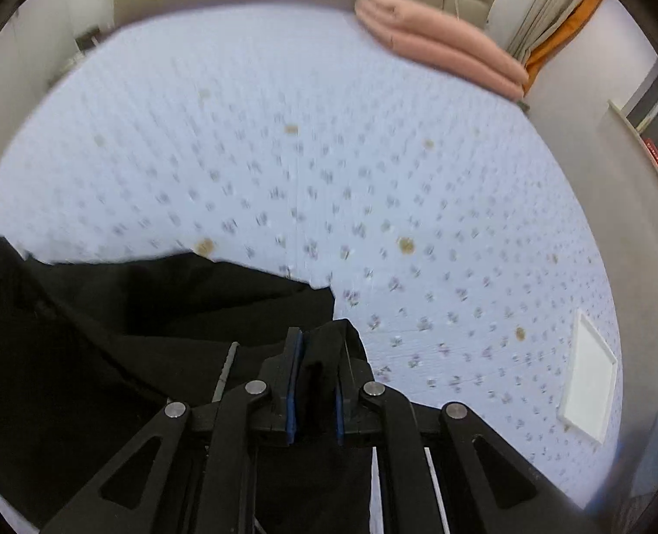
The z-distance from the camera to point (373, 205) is 332 millimeters.
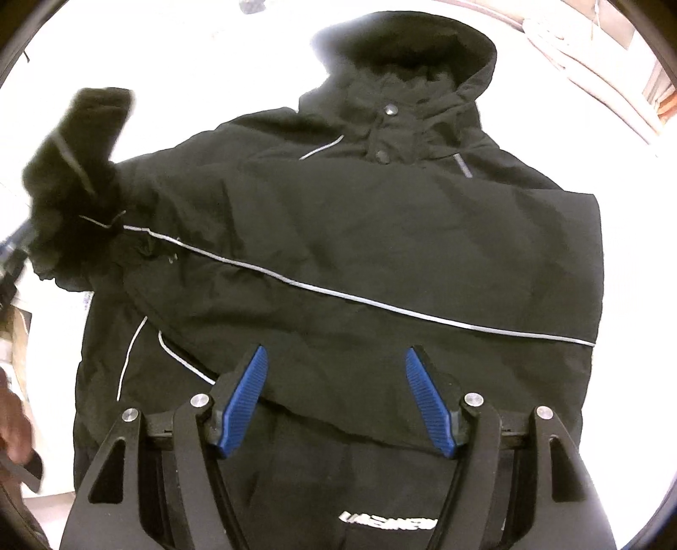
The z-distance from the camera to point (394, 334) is 178 millimeters.
